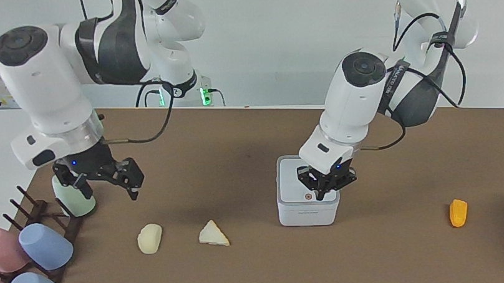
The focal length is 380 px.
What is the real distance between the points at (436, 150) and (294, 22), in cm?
92.7
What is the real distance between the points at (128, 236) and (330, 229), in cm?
51.2
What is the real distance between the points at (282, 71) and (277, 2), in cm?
36.7
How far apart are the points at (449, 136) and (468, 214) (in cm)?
27.9
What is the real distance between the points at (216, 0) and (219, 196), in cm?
97.9
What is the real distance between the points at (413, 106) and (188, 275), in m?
0.628
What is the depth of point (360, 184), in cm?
107.1
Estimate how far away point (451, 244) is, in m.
0.967
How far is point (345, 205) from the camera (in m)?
1.031
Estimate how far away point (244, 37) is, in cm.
174.0
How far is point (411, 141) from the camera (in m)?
1.166
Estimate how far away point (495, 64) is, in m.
1.919
